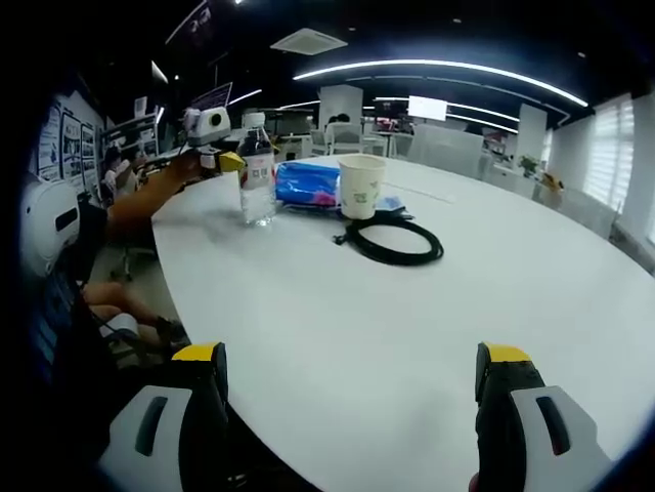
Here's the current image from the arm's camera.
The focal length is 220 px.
Q1. Looking from the camera, should the label 'the white paper cup seen at 362,171 is on the left of the bottle seen at 256,149' be rejected?
A1. Yes

Q2. Suppose a light puff of air blows the bottle seen at 256,149 slightly toward the camera's right. Do the bottle seen at 256,149 and the white paper cup seen at 362,171 end up further apart or closer together?
A2. Closer together

